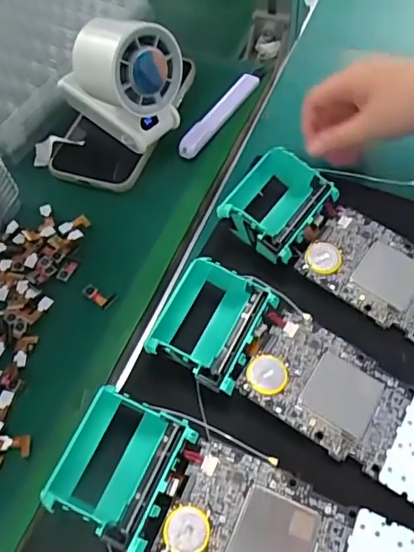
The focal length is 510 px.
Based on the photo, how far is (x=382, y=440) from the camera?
293 mm

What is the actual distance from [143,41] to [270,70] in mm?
165

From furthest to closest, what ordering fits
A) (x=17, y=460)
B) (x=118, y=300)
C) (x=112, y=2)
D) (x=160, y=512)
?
(x=112, y=2) > (x=118, y=300) > (x=17, y=460) > (x=160, y=512)

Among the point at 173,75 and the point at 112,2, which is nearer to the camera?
the point at 173,75

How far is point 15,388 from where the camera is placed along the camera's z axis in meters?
0.321

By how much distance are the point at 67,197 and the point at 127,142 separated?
0.214 ft

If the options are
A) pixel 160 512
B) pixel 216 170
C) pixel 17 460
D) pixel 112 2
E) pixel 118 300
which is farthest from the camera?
pixel 112 2

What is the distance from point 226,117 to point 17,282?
219 mm

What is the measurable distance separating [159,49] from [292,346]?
0.746ft

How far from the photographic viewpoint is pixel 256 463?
0.939 feet

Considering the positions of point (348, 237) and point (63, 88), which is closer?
point (348, 237)

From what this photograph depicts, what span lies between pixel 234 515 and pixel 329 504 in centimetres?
5.3

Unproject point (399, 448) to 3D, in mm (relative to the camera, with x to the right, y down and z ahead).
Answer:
(112, 100, 291)

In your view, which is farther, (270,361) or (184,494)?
(270,361)

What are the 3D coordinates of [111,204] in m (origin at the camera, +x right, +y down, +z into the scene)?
(-0.075, -0.056, 0.399)

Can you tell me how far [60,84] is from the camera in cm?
43.6

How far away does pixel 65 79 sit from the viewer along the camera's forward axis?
431 millimetres

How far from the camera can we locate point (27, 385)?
32.4 centimetres

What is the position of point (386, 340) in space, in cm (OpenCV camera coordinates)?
(11.9, 4.3, 33.3)

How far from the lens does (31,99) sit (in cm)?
45.4

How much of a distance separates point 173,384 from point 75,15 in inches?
15.00

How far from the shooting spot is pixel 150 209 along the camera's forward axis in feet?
1.295

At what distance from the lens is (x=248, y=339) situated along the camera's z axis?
31.0 centimetres
